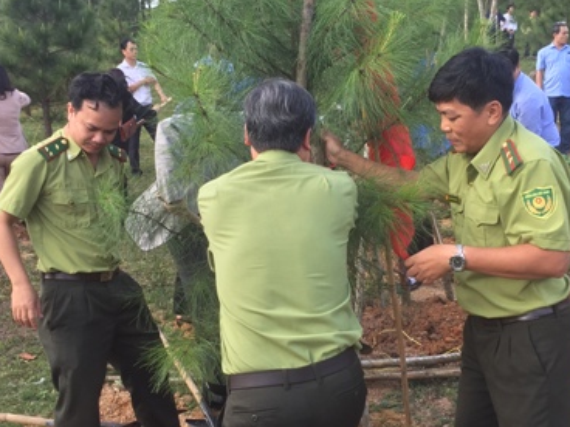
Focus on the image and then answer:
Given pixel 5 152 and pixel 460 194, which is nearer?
pixel 460 194

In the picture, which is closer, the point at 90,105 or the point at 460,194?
the point at 460,194

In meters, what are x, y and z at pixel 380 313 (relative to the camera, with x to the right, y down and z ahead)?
(0.66, 0.69, 5.28)

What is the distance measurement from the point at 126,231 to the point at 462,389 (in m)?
1.24

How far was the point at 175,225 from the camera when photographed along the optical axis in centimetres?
266

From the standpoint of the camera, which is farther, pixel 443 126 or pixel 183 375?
pixel 183 375

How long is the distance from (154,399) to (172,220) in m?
0.97

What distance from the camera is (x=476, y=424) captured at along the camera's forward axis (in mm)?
2467

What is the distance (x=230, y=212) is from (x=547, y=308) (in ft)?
3.13

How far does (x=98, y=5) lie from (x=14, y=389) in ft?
47.8

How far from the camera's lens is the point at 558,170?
215 cm

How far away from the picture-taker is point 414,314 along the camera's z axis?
520 centimetres

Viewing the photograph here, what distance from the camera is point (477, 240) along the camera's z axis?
2.27 meters

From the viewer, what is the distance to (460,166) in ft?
7.65

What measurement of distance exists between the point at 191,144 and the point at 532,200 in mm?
1005

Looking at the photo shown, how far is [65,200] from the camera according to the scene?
112 inches

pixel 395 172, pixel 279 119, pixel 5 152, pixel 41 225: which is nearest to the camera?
pixel 279 119

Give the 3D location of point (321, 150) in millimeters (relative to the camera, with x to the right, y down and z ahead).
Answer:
(115, -197, 2460)

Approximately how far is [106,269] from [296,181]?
4.00 ft

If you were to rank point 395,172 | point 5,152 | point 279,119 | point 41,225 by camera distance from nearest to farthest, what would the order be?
point 279,119 < point 395,172 < point 41,225 < point 5,152

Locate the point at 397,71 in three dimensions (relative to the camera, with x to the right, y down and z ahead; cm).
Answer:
(34, -43, 237)

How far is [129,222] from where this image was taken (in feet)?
8.54

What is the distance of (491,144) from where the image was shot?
219 centimetres
